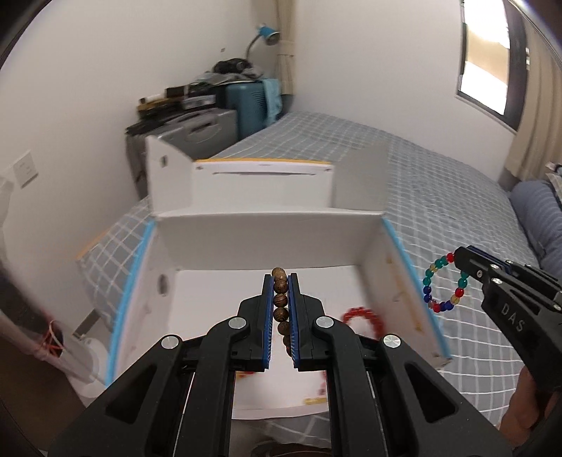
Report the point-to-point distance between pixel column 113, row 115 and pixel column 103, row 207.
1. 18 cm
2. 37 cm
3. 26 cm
2. 37 cm
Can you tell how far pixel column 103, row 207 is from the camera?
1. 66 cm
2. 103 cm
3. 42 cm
1. 66 cm
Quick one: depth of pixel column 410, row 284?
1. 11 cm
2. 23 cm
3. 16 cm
2. 23 cm
